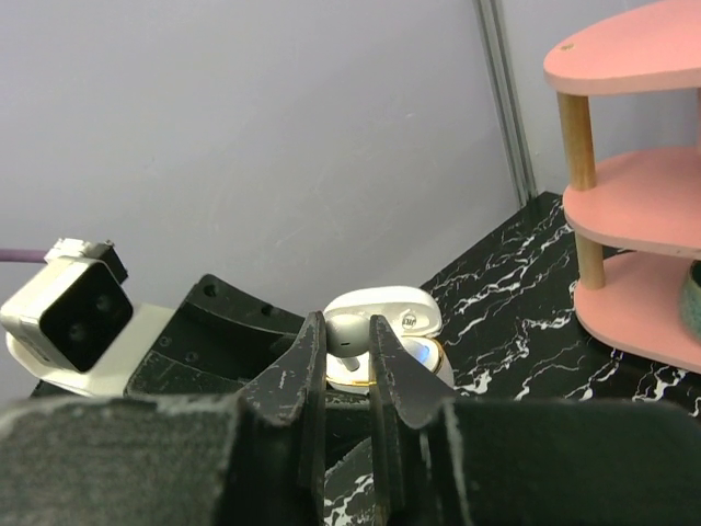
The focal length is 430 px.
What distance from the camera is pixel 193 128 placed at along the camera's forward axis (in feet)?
1.88

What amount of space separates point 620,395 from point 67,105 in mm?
741

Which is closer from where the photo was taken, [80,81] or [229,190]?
[80,81]

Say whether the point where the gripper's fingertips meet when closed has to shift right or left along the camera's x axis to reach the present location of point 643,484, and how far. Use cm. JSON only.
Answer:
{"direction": "right", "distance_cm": 2.2}

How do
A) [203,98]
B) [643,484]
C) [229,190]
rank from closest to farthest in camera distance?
[643,484]
[203,98]
[229,190]

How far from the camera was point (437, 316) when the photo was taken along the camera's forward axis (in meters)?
0.17

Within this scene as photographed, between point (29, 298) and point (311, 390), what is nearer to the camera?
point (311, 390)

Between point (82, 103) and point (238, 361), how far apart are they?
0.46 meters

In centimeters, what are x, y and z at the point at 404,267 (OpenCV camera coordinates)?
(9.5, 0.1, 82.3)

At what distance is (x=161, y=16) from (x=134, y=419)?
60.9 centimetres

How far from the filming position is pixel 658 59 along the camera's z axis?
0.34 metres

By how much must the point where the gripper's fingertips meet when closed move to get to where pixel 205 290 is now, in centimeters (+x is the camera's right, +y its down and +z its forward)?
(-7.6, -0.7, 7.3)

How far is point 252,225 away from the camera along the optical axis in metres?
0.66

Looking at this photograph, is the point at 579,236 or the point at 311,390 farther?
the point at 579,236

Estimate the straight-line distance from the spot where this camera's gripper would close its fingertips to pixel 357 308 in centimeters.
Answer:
2.5

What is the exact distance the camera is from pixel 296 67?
0.60 m

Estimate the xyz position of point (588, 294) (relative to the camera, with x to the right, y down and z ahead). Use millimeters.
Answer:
(330, 38, 601)

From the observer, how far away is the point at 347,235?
0.74 m

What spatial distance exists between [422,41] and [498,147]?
0.854 ft

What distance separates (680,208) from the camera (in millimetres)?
430

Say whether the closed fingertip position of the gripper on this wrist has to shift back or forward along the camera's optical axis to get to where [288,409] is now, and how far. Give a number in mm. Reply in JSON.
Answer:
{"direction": "back", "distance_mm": 76}

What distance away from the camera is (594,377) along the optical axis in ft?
1.76

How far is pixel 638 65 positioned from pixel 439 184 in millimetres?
457

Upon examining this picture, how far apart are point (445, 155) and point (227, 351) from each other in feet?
2.12

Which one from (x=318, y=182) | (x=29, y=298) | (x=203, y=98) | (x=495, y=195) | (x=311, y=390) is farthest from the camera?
(x=495, y=195)

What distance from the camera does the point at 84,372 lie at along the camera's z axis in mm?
195

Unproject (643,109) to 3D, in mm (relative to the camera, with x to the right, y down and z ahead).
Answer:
(409, -225, 601)
